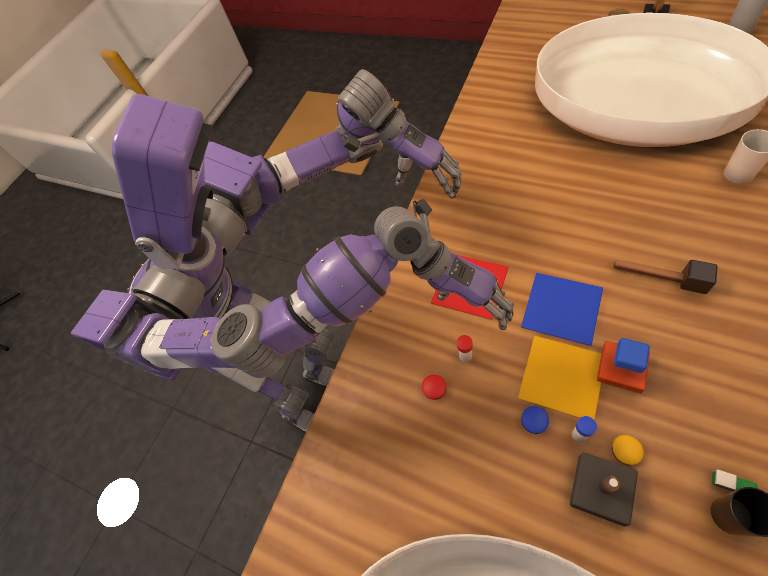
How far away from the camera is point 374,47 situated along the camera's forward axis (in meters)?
3.109

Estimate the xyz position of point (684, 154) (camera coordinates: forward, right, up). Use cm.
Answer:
(111.6, 72.7, 32.3)

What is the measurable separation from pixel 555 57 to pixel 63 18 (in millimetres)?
3412

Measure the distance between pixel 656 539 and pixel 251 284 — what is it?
1942 mm

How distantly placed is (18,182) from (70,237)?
0.800 m

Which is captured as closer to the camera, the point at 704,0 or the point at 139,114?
the point at 139,114

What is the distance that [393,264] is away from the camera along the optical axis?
677 millimetres

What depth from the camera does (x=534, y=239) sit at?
1.071 meters

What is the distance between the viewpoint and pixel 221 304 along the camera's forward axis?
1.233m

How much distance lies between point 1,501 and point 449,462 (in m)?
2.132

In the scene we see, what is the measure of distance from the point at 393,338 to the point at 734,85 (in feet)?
3.572

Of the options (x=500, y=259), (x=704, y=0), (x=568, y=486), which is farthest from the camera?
(x=704, y=0)

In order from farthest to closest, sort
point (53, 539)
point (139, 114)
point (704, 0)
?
point (53, 539)
point (704, 0)
point (139, 114)

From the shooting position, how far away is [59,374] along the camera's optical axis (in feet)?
7.295

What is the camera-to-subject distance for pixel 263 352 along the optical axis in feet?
2.280

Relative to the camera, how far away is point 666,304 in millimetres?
938

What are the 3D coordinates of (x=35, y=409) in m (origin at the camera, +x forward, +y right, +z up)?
(2.148, -1.624, -0.566)

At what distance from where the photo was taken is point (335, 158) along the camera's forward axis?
107.7 cm

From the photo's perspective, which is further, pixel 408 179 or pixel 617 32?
pixel 408 179

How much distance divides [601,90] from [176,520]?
2071 mm

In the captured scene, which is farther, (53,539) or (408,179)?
(408,179)

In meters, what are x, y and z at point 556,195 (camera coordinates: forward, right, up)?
(1.122, 0.420, 0.225)

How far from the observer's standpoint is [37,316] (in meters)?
2.435
